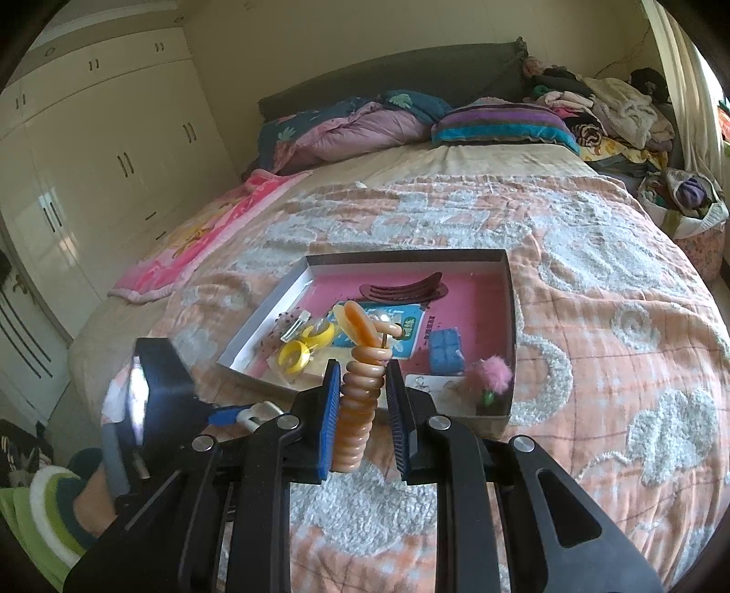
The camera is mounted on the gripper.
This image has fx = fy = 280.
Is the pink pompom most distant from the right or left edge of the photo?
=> left
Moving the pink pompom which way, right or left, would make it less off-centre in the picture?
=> left
